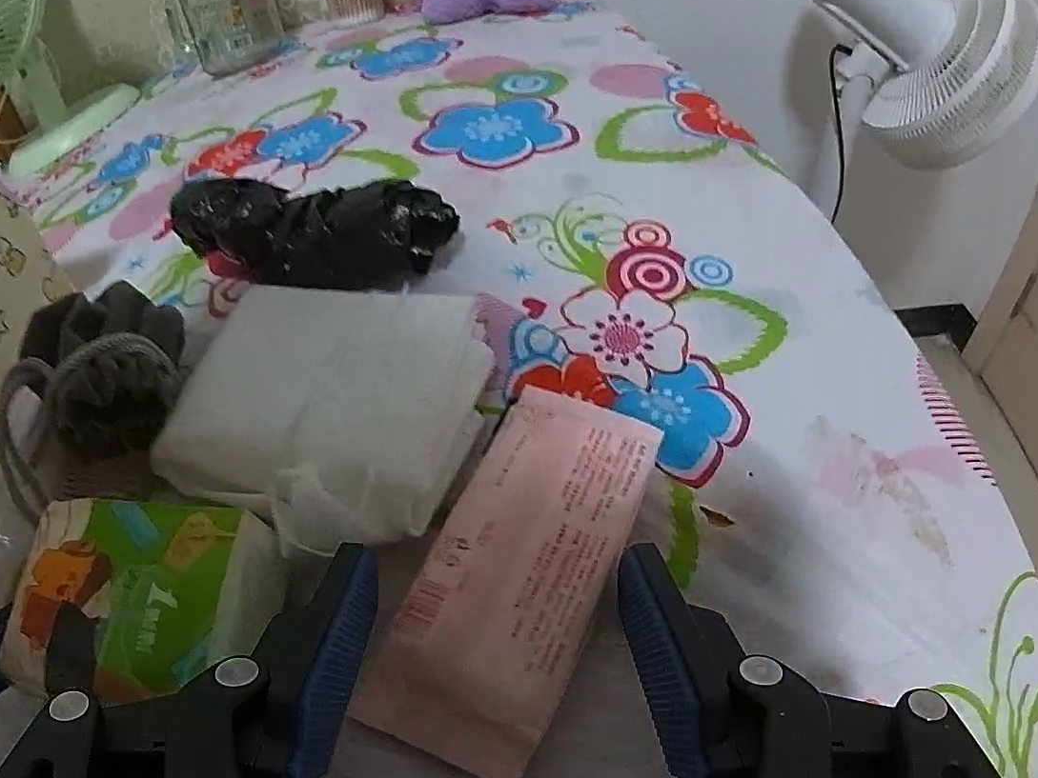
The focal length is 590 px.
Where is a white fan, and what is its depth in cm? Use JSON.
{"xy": [942, 69], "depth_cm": 38.1}
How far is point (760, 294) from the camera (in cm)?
17.8
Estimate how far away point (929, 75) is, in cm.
40.3
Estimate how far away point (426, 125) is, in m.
0.286
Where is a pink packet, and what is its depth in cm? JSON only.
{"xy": [471, 670], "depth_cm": 11.3}
